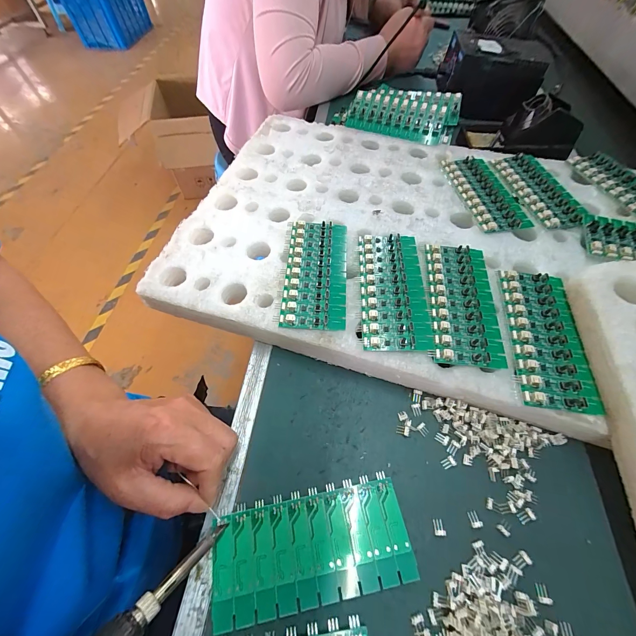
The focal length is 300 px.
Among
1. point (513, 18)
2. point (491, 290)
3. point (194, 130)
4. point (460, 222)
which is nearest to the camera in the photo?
point (491, 290)

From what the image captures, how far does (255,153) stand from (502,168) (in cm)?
34.0

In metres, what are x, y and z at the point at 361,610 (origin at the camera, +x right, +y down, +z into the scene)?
(0.030, 0.200, 0.205)

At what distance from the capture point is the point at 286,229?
0.346 metres

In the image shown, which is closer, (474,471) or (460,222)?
(474,471)

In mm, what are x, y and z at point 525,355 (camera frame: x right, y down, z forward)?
(181, 33, 260)

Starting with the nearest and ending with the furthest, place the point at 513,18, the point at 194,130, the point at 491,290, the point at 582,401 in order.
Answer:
1. the point at 582,401
2. the point at 491,290
3. the point at 513,18
4. the point at 194,130

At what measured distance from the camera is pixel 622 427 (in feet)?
0.726

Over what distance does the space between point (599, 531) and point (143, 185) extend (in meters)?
2.158

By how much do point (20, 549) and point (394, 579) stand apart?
0.759 feet

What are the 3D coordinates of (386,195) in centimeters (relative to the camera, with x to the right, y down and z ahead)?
(8.8, -15.8, 38.5)

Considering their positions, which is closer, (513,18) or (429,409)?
(429,409)

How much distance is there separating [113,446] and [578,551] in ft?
1.124

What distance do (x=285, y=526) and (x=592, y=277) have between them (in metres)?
0.333

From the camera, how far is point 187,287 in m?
0.307

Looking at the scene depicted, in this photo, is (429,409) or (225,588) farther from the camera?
(429,409)

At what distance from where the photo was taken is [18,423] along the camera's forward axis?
170mm

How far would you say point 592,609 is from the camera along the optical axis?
0.668ft

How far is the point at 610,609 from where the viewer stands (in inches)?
8.03

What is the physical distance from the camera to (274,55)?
492mm

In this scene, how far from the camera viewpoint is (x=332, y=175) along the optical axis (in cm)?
40.5

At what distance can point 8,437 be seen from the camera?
0.163 meters

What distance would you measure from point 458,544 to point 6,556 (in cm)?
28.3
